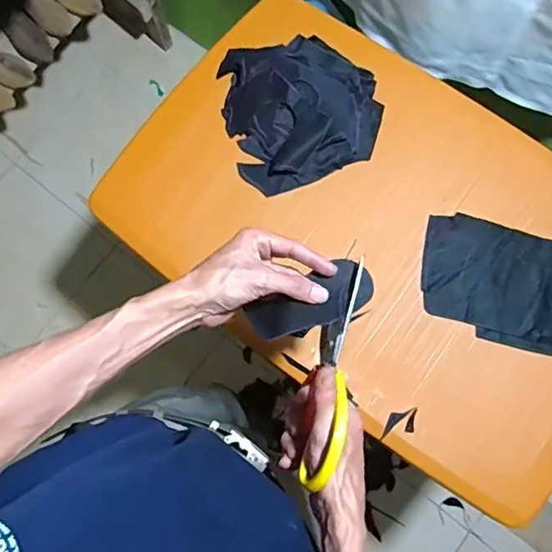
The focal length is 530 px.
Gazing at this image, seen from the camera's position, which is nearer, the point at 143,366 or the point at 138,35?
the point at 143,366

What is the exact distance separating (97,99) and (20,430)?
1.451m

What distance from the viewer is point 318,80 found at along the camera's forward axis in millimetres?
763

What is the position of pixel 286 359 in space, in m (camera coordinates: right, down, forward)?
(0.014, 0.111, 0.703)

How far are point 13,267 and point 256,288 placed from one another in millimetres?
1289

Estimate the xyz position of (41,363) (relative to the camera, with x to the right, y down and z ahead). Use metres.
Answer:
(-0.185, 0.069, 0.416)

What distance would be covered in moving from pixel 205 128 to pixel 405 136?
297mm

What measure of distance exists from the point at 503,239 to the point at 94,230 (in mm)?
1163

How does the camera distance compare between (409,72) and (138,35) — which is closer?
(409,72)

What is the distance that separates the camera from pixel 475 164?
0.770 m

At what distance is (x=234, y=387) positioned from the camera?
143.4cm

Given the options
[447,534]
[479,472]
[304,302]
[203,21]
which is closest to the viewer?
[304,302]

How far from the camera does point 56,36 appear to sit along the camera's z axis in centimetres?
139.3

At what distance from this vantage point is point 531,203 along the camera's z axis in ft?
2.448

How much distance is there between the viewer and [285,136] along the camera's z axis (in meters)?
0.770

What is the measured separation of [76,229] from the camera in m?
1.527

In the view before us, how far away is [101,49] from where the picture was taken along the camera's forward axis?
1.628m

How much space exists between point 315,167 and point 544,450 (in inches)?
19.34

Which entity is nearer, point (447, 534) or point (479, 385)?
point (479, 385)

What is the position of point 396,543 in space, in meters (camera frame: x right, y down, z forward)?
(0.309, 0.686, 1.352)

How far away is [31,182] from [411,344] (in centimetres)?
123.5

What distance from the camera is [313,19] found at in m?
0.829

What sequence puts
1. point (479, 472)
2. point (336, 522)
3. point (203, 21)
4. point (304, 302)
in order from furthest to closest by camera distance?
point (203, 21)
point (479, 472)
point (304, 302)
point (336, 522)
